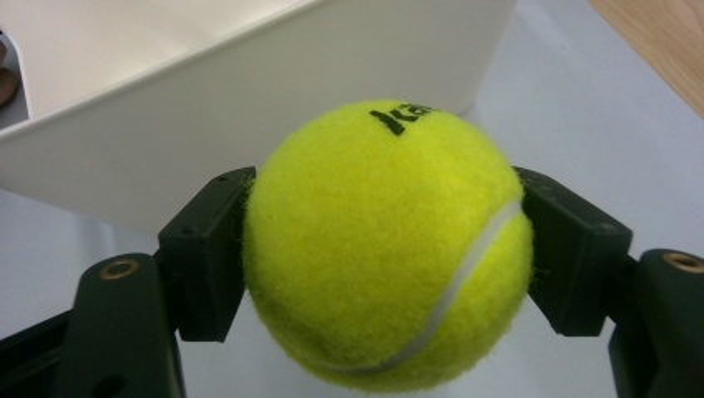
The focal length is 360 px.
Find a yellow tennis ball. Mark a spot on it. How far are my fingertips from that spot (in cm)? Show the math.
Where the fingertips would meet: at (379, 219), depth ≈ 11.2 cm
Yellow tennis ball: at (389, 236), depth ≈ 6.8 cm
Forward = object depth − fingertip depth = 6.8 − 11.2 = -4.4 cm
Right of the fingertips ≈ -0.2 cm
Down from the fingertips ≈ 0.1 cm
Distance = √(forward² + right² + down²) = √((-4.4)² + (-0.2)² + 0.1²) = 4.4 cm
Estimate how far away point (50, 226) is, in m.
0.257
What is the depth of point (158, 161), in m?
0.143
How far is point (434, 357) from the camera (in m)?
0.069
